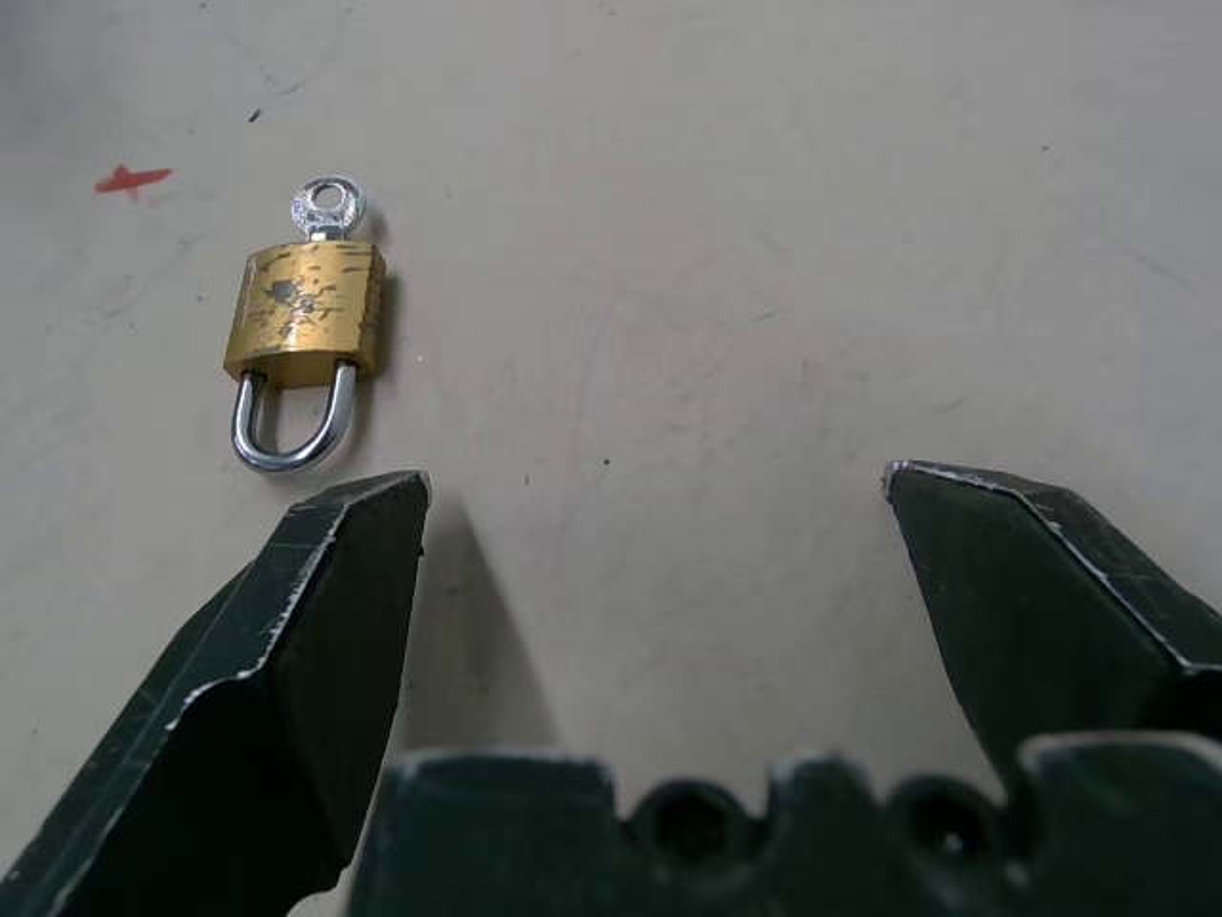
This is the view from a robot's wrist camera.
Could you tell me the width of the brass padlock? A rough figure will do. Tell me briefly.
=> About 1 in.
